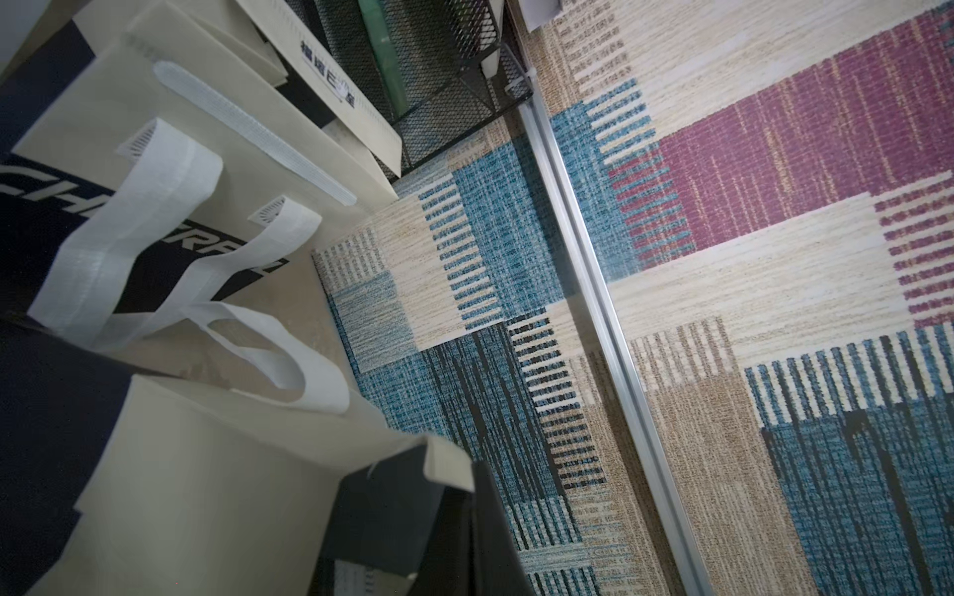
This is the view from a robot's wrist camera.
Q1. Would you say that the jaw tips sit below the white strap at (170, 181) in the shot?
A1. yes

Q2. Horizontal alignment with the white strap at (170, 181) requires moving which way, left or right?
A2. left

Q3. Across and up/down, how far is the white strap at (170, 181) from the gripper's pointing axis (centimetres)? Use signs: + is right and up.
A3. (-12.0, 6.6)

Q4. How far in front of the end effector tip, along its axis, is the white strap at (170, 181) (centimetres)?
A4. 7.3

